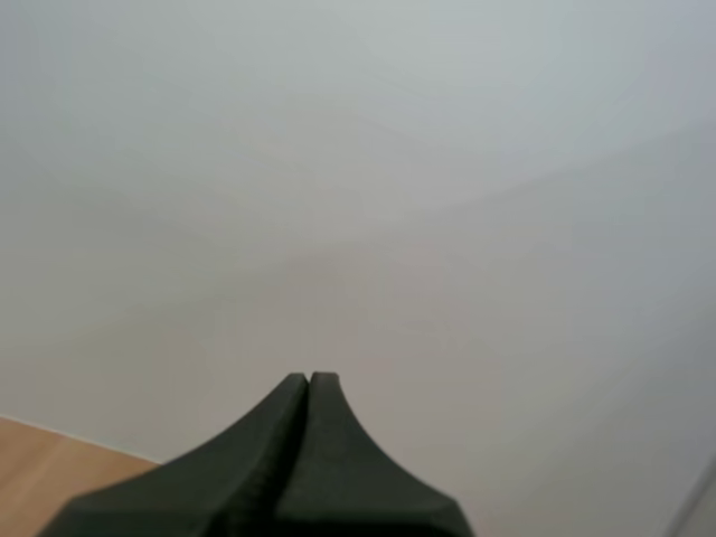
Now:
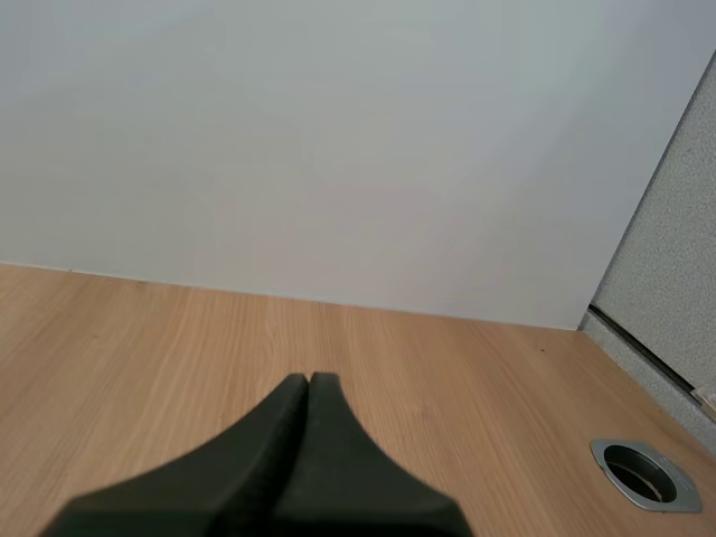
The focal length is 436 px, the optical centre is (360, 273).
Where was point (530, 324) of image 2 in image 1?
out of view
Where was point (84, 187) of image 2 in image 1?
[141, 391]
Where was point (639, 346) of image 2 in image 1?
out of view
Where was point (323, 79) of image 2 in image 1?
[369, 333]
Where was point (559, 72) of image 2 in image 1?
[599, 350]
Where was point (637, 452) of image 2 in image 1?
out of view
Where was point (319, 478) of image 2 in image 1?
on the gripper
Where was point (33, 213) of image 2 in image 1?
[92, 405]
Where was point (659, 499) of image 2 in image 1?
out of view
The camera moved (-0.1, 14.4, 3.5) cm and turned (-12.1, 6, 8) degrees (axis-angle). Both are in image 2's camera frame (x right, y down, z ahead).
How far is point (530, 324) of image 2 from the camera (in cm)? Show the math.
Match in image 1: out of view, so can't triangulate
Depth ≈ 55.3 cm
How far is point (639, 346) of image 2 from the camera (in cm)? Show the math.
Match in image 1: out of view, so can't triangulate
Depth ≈ 49.1 cm
